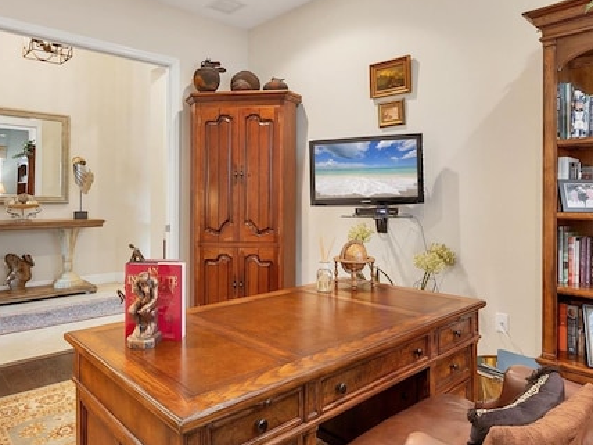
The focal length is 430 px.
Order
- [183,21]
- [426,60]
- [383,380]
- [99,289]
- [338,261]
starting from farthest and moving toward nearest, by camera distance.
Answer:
[99,289] → [183,21] → [426,60] → [338,261] → [383,380]

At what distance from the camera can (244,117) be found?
145 inches

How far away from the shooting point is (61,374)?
291 cm

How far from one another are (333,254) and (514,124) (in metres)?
1.67

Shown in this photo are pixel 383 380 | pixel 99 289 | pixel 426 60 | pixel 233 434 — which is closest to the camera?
pixel 233 434

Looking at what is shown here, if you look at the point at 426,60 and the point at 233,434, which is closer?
the point at 233,434

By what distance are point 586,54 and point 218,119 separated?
255cm

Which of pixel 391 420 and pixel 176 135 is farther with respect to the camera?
pixel 176 135

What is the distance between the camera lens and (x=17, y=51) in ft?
16.6

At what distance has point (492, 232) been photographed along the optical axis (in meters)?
2.91

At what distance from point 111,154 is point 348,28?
160 inches

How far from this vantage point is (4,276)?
201 inches

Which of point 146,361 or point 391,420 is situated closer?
point 146,361

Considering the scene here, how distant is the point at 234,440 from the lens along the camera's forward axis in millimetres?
1092

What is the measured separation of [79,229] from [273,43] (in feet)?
12.0

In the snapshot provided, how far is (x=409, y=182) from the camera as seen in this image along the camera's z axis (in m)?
3.09

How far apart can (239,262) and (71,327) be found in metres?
1.84

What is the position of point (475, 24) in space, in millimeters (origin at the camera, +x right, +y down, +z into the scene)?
(1155, -1300, 2906)

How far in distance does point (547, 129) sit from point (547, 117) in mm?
63

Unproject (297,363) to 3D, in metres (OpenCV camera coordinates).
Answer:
(0.00, 0.41, 1.28)

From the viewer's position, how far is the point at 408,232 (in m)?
3.31

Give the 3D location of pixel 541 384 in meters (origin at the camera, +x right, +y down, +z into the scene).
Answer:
(0.66, 0.44, 1.30)

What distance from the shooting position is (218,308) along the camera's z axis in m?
1.83
